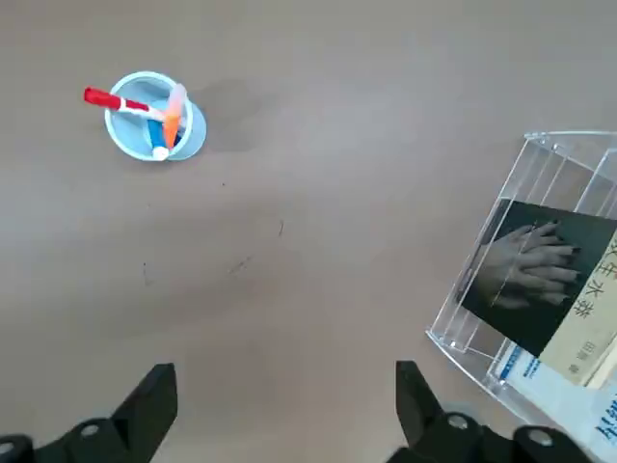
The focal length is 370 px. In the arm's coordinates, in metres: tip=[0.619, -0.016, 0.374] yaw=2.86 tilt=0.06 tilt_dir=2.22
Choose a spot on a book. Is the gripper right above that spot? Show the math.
Book: pixel (535, 276)
Spot straight below the gripper: (292, 233)
Offset right in the image ≈ 0.284 m
Offset up in the image ≈ -0.041 m
Image right, in the arm's axes = (cos(yaw), sin(yaw)) = (cos(2.86), sin(2.86)) = (-0.961, 0.278)
Image up, in the arm's axes = (-sin(yaw), cos(yaw)) = (-0.278, -0.961)
Move = offset right × image right + offset up × image up = 0.284 × (-0.961, 0.278) + (-0.041) × (-0.278, -0.961) = (-0.262, 0.118) m
Goal = tip + move = (0.619, -0.016) + (-0.262, 0.118) = (0.357, 0.102) m
Distance to move = √((-0.262)² + 0.118²) = 0.287 m
Lined up (within 0.02 m)? 0.287 ≥ 0.02, so no
